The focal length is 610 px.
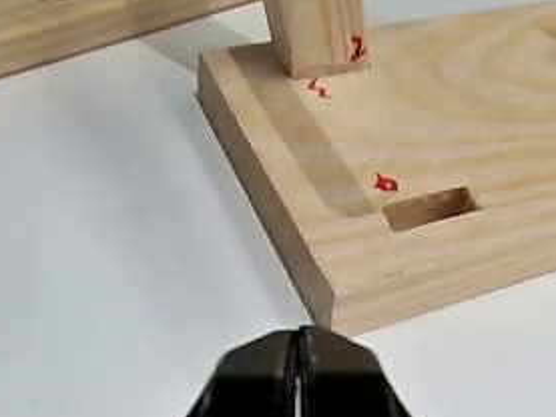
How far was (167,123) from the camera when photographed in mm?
275

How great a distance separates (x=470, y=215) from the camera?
212 millimetres

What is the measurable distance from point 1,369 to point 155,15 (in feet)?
0.641

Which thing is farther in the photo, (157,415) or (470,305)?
(470,305)

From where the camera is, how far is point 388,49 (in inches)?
11.11

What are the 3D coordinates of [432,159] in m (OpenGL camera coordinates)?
(0.058, 0.018, -0.231)

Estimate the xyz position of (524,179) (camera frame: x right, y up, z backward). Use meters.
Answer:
(0.092, 0.010, -0.228)

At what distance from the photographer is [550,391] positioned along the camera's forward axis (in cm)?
19.2

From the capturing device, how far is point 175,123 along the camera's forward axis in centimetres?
27.5

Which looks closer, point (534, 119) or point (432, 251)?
point (432, 251)

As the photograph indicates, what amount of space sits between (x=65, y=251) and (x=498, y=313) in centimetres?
15.8

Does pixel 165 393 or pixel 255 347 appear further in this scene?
pixel 165 393

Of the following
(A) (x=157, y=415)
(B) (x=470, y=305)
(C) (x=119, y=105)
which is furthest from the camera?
(C) (x=119, y=105)

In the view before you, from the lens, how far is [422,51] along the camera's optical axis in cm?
28.4

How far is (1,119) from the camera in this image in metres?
0.268

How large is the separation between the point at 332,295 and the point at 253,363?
106 millimetres

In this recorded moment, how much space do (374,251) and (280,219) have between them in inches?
1.48

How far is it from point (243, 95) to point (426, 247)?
0.098m

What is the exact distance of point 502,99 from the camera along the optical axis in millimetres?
263

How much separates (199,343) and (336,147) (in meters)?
0.089

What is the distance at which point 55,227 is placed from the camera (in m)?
0.228

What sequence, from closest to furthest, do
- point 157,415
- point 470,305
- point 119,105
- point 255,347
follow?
point 255,347, point 157,415, point 470,305, point 119,105

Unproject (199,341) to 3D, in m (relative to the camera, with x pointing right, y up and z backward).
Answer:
(-0.026, -0.044, -0.197)
